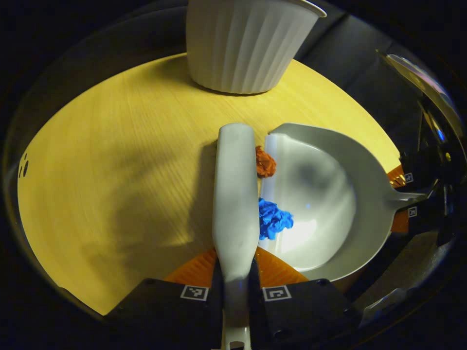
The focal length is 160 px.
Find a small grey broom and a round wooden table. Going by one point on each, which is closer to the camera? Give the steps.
Small grey broom: pixel (234, 189), depth ≈ 11.8 cm
Round wooden table: pixel (117, 160), depth ≈ 16.6 cm
Depths: 11.8 < 16.6
Closer to the camera: small grey broom
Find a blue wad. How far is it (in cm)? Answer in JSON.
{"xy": [274, 219], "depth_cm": 14.6}
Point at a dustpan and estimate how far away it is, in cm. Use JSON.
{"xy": [326, 204], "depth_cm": 17.1}
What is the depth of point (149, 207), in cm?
15.4
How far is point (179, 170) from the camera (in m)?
0.17
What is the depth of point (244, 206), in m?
0.11
